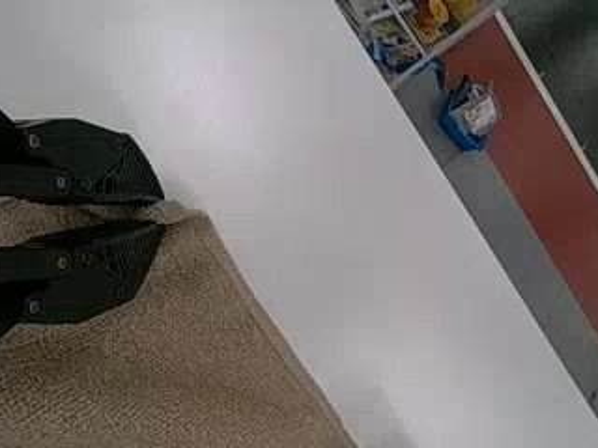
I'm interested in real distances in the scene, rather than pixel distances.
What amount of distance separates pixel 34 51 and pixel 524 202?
2.01 m

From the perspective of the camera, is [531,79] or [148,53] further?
[531,79]

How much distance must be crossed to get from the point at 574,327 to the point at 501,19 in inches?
63.64

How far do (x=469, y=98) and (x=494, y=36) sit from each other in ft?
2.13

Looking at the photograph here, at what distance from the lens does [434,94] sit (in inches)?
66.70

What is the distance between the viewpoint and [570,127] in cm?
228.2

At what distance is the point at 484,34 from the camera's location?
2.05m

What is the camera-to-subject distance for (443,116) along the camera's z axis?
1.69 meters

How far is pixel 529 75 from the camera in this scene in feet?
7.19

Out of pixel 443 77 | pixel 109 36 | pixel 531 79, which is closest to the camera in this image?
pixel 109 36

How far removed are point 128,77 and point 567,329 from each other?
206.8 cm

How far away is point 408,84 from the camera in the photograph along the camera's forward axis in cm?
162.4

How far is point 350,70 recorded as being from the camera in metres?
0.30

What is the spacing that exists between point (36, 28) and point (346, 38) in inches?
8.08

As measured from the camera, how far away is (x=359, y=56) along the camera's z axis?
30.9 cm

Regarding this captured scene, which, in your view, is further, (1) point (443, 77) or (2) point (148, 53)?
(1) point (443, 77)

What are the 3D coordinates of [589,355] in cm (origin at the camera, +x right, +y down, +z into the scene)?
(129.0, 58.6, 180.4)

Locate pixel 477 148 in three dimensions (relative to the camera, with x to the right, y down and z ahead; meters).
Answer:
(0.764, -0.324, 1.740)

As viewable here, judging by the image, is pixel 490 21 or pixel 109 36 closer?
pixel 109 36

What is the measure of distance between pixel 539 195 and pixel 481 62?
2.279ft

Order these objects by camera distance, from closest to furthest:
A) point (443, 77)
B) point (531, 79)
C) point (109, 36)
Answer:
point (109, 36) < point (443, 77) < point (531, 79)

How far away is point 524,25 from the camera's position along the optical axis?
2.31m

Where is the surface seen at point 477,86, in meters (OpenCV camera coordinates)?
(0.794, -0.612, 1.804)
